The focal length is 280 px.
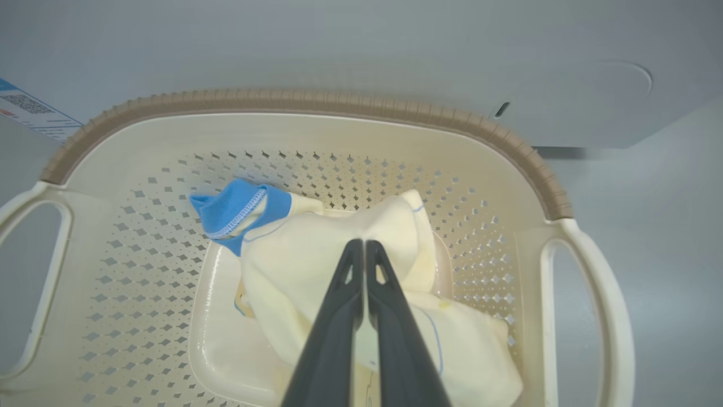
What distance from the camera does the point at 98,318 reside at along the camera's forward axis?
0.169 metres

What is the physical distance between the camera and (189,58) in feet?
0.529

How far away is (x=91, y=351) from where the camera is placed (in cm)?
16.3

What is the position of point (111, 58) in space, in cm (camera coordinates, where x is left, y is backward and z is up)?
(15.7, -16.4, 9.8)

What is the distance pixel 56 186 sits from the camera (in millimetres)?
146

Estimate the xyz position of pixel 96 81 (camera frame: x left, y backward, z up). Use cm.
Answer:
(18.9, -18.7, 9.5)

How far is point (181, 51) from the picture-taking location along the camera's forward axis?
15.6cm

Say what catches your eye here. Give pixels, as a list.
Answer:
- blue-and-white sticker (28, 109)
- pale side handle (588, 316)
- basket (304, 102)
- clothes (317, 248)

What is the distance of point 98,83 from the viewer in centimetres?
18.9

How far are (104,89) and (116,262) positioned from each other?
0.419ft

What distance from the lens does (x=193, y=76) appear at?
0.175 meters

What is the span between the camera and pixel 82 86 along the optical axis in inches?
7.62
